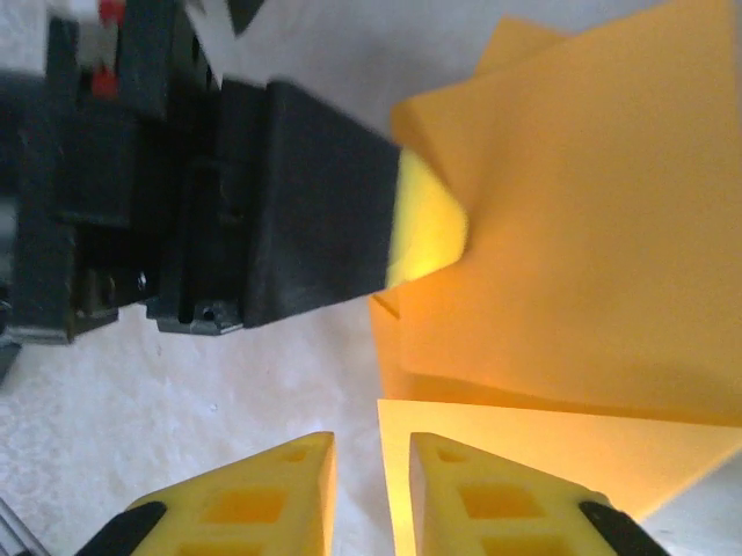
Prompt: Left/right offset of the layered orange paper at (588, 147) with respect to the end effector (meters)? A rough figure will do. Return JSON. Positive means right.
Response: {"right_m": 0.06}

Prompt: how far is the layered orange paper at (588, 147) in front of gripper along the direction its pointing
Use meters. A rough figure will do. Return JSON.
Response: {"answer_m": 0.06}

